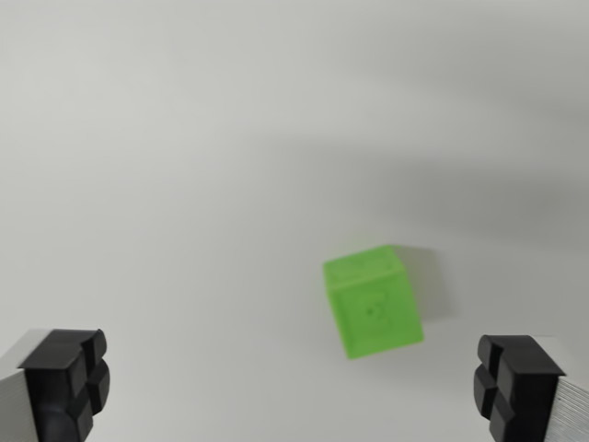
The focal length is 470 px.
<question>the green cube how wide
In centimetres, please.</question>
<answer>5.3 cm wide.</answer>
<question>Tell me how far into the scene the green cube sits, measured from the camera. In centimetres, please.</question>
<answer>About 30.5 cm.</answer>
